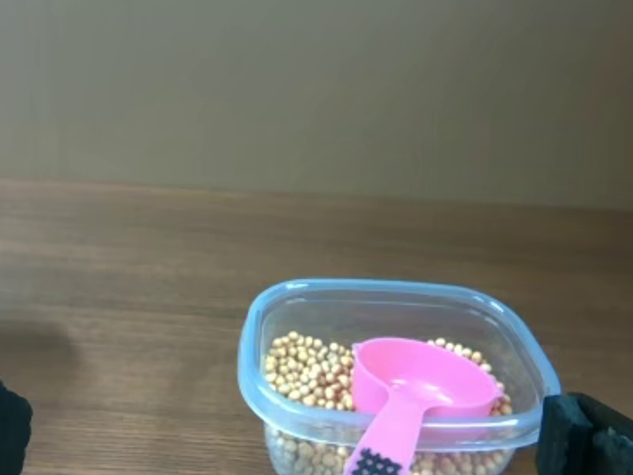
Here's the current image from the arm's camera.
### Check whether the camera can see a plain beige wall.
Yes

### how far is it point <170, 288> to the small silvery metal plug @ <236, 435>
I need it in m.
Not in view

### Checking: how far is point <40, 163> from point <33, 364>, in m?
0.317m

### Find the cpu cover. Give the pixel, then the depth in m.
Not visible

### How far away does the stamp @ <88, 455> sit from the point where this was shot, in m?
Not in view

